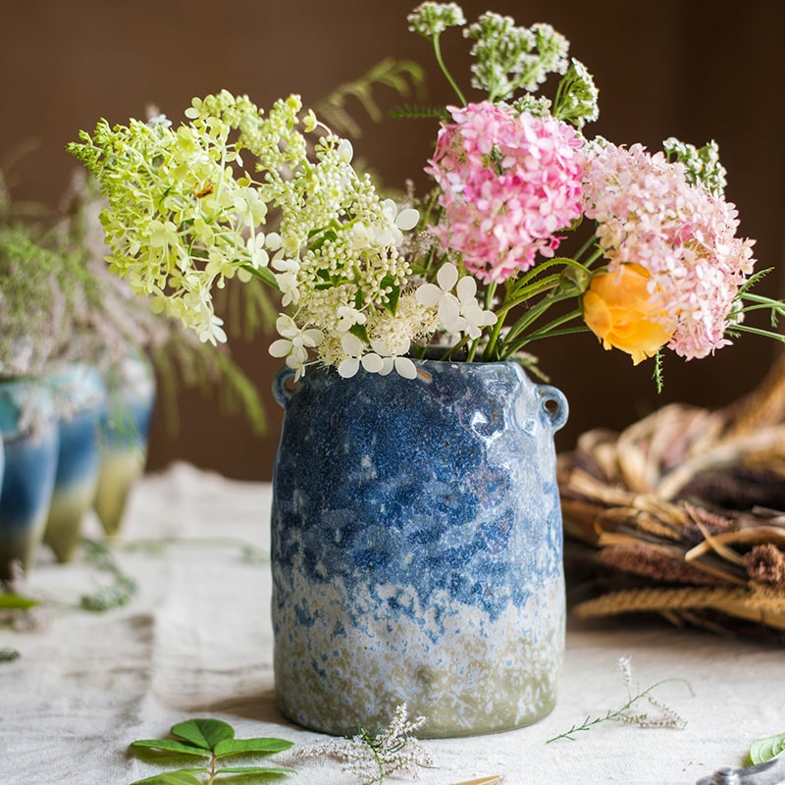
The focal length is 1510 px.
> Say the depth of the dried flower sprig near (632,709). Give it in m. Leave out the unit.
0.776
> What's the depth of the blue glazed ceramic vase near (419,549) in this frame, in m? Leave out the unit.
0.708
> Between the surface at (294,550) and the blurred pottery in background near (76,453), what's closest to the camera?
surface at (294,550)
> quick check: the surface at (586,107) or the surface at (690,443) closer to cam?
surface at (586,107)
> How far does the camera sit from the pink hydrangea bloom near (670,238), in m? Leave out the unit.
0.658
